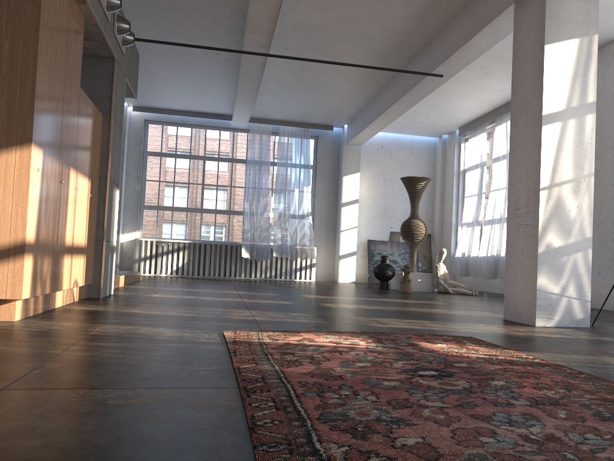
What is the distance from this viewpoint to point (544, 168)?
5.07 metres

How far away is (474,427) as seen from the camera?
1726 mm

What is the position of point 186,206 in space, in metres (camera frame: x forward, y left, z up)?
(12.97, 3.49, 0.88)

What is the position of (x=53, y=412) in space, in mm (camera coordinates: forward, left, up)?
(1707, 887, -548)

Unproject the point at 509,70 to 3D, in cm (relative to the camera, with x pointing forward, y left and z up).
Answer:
(922, -313, 298)

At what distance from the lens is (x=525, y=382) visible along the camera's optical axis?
2.43 meters

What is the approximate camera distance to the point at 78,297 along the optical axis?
5515mm

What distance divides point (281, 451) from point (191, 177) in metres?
12.2

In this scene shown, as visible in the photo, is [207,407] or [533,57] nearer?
[207,407]

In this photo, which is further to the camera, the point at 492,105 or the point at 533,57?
the point at 492,105

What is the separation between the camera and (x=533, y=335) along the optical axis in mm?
4275

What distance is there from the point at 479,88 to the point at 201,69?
5272 millimetres

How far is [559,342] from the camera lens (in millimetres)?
3948

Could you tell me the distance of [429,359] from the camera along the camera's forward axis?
2894mm

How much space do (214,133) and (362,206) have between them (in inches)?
164

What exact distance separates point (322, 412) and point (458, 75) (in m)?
8.84

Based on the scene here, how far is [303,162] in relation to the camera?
44.1 feet

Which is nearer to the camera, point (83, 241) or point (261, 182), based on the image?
point (83, 241)

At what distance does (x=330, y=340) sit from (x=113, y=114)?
4.19 m

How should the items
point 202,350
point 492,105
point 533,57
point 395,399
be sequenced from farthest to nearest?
point 492,105 → point 533,57 → point 202,350 → point 395,399

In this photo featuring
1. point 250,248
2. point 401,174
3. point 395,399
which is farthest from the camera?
point 401,174

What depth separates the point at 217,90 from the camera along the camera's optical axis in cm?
1109

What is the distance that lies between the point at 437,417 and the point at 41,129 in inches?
142
